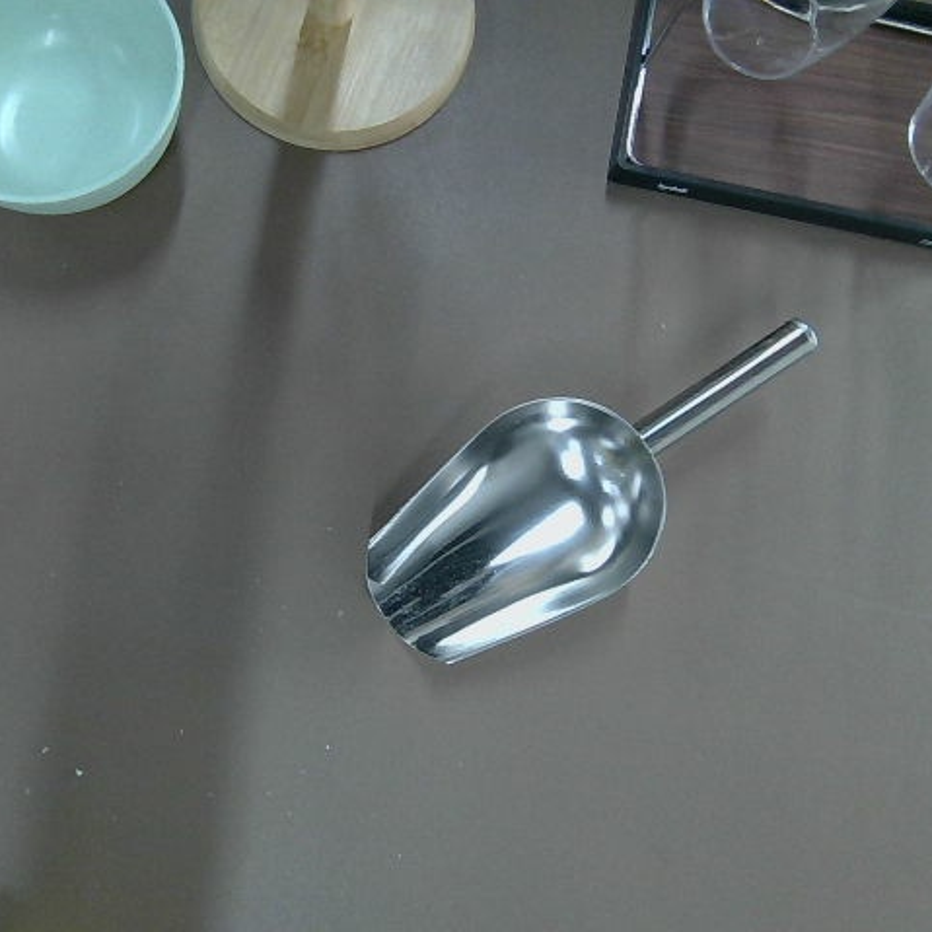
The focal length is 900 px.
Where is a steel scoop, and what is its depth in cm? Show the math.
Pixel: (522, 528)
Endpoints: (562, 398), (641, 569)
Apparent size = √((641 - 562)² + (569 - 398)²) = 188 px
Real size ≈ 8.6 cm
Depth = focal length · real size / apparent size = 900 · 8.6 / 188 = 41.2 cm
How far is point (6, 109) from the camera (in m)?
0.452
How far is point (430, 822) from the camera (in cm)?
43.0
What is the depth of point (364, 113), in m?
0.468
